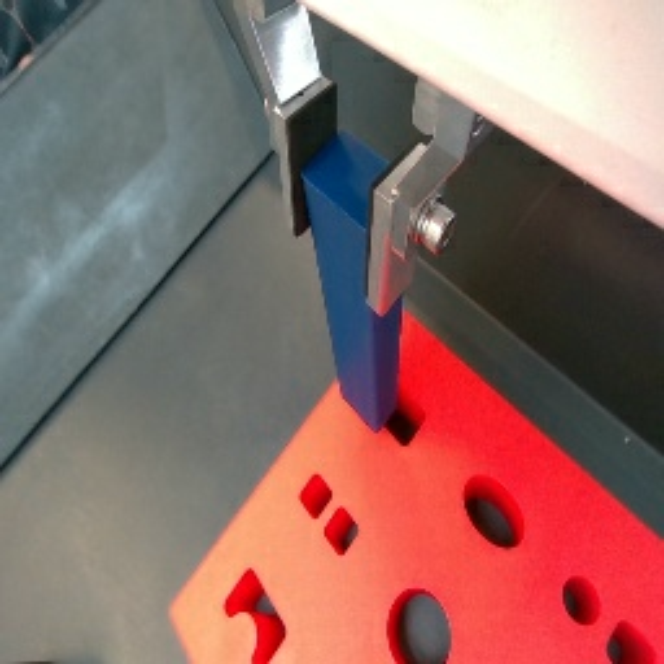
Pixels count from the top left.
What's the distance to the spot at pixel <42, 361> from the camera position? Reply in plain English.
The distance from the camera to the spot at pixel <42, 361> is 16.6 inches.
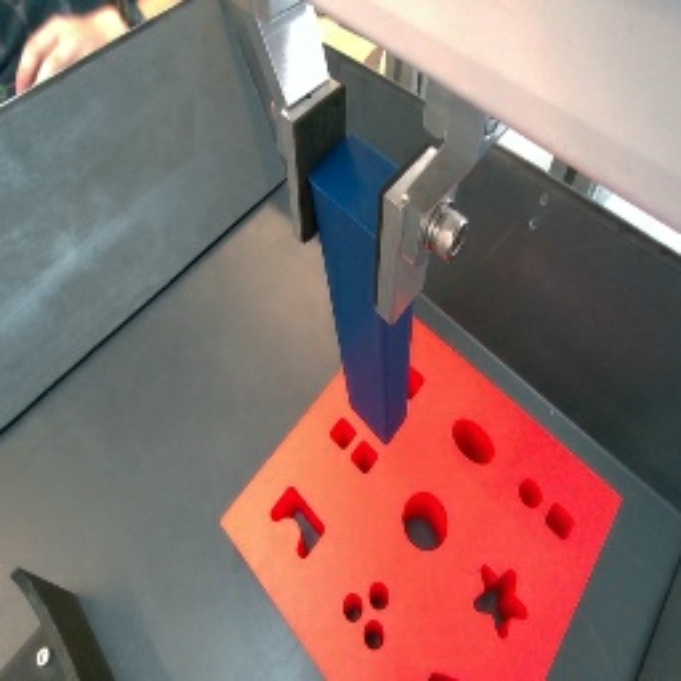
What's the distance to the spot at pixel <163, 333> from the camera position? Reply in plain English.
The distance from the camera to the spot at pixel <163, 333> is 18.9 inches.
